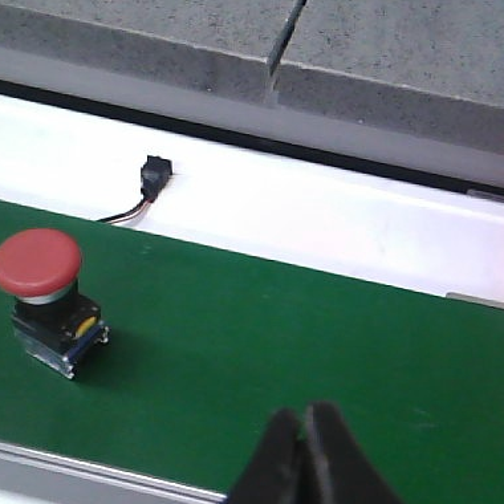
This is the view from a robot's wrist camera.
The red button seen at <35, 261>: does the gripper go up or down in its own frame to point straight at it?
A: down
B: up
A
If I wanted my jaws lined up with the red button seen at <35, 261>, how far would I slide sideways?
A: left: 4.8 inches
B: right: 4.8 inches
A
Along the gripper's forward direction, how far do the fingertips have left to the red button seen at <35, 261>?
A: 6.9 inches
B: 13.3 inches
A
